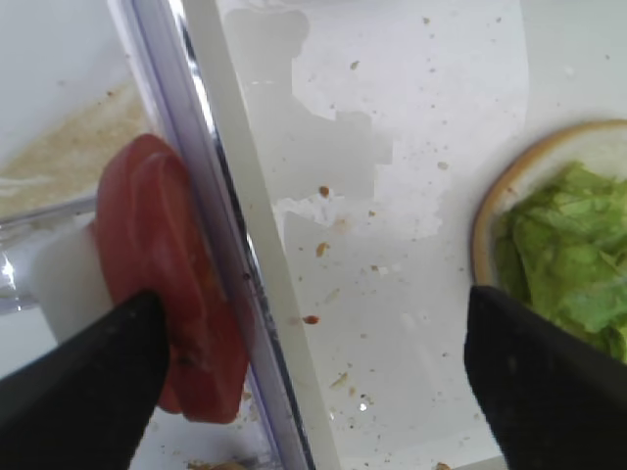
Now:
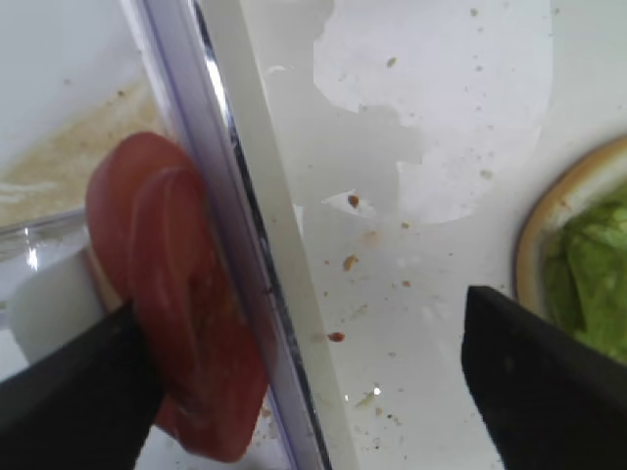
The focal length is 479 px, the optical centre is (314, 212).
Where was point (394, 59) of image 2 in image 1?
[357, 62]
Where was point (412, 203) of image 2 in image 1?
[378, 192]
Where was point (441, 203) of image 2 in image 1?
[403, 192]
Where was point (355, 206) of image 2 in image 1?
[325, 196]
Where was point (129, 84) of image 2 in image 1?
[118, 85]
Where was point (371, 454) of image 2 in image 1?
[346, 434]
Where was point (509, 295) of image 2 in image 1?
[468, 277]
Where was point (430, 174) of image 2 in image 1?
[392, 166]
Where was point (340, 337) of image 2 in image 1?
[315, 319]
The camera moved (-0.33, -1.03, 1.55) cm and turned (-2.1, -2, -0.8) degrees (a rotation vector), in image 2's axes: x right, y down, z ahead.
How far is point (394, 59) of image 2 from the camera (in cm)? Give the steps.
Same point in image 1: (357, 62)
Lens distortion: small
Without the rotation = (357, 62) rotated by (2.1, 2, 0.8) degrees = (377, 43)
Disparity in x = 377 − 394 = -17 px
Pixels from centre = 377 − 314 = 63 px
Depth = (focal length × move right − pixels from centre × move ahead) ÷ disparity = (479 × (-0.33) − 63 × 1.55) ÷ (-17) = (-158.07 − 97.65) ÷ (-17) = -255.72 ÷ (-17) = 15.0 cm
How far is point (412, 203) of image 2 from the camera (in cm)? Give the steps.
Same point in image 1: (378, 192)
Lens distortion: small
Without the rotation = (378, 192) rotated by (2.1, 2, 0.8) degrees = (396, 175)
Disparity in y = 175 − 203 = -28 px
Pixels from centre = 175 − 212 = -37 px
Depth = (focal length × move down − pixels from centre × move ahead) ÷ disparity = (479 × (-1.03) − (-37) × 1.55) ÷ (-28) = (-493.37 − (-57.35)) ÷ (-28) = -436.02 ÷ (-28) = 15.6 cm
